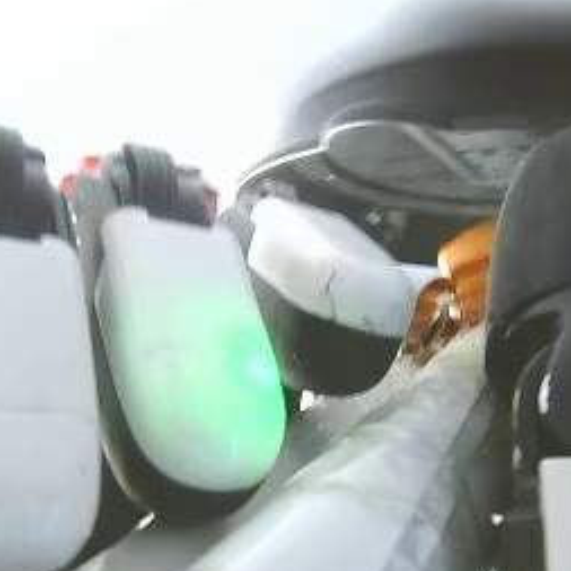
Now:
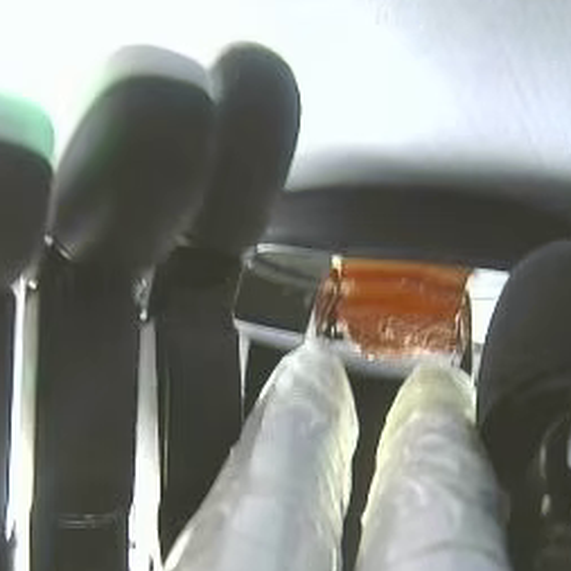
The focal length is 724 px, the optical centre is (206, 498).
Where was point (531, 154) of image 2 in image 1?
out of view
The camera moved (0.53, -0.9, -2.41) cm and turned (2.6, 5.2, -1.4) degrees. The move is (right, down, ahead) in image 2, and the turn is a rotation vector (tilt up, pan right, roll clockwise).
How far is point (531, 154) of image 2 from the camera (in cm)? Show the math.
Same point in image 1: out of view, so can't triangulate
Depth: about 15.7 cm
